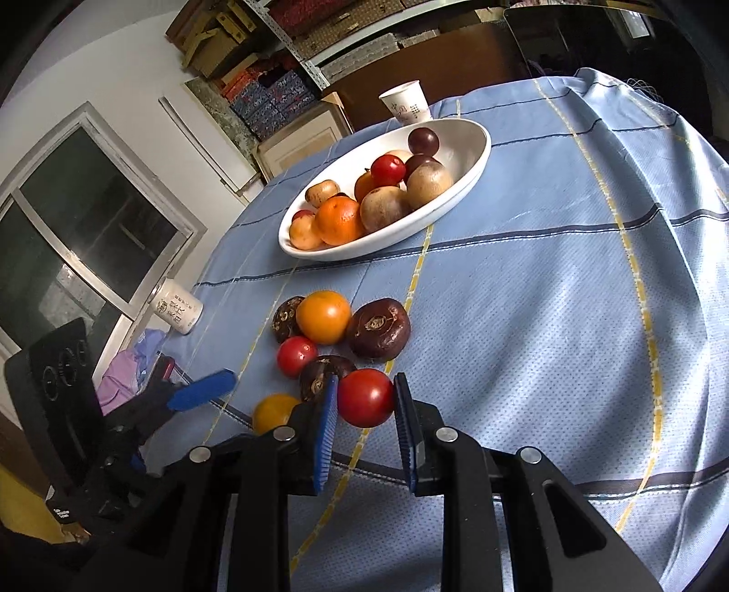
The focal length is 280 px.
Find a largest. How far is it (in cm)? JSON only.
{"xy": [379, 328], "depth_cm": 17.0}
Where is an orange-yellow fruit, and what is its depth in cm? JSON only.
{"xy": [323, 316], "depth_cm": 18.6}
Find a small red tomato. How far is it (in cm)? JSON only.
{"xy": [297, 357], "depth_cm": 18.8}
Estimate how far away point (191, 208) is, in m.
1.22
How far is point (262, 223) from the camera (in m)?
0.50
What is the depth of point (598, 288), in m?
0.12
